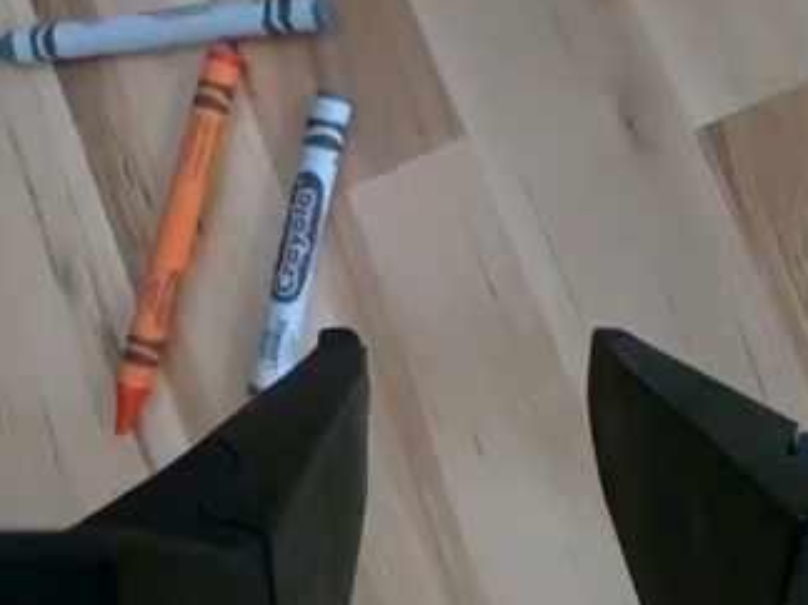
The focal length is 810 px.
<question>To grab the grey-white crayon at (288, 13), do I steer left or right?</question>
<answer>Left.</answer>
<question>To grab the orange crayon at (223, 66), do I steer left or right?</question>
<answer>Left.</answer>
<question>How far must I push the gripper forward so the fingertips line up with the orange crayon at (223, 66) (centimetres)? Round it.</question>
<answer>9 cm.</answer>
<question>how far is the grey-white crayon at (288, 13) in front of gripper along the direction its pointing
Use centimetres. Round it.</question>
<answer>9 cm.</answer>
